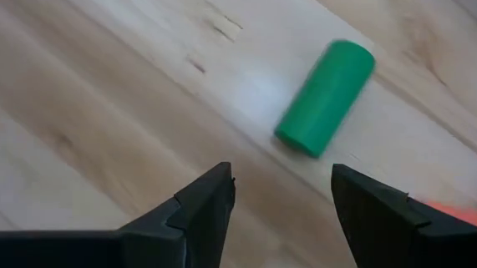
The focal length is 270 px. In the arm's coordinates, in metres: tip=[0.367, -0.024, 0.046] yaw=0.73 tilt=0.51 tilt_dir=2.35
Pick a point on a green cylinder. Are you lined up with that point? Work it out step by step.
Green cylinder: at (343, 68)
Going straight down, the gripper lands at: (278, 172)
Offset right in the image ≈ 0.033 m
Offset up in the image ≈ 0.054 m
Image right, in the arm's axes = (cos(yaw), sin(yaw)) = (cos(0.73), sin(0.73)) = (0.745, 0.667)
Image up, in the arm's axes = (-sin(yaw), cos(yaw)) = (-0.667, 0.745)
Move = offset right × image right + offset up × image up = 0.033 × (0.745, 0.667) + 0.054 × (-0.667, 0.745) = (-0.011, 0.062) m
New position = tip + move = (0.367, -0.024) + (-0.011, 0.062) = (0.356, 0.038) m
Length of the move = √((-0.011)² + 0.062²) = 0.063 m
Lined up (within 0.02 m)? 0.063 ≥ 0.02, so no
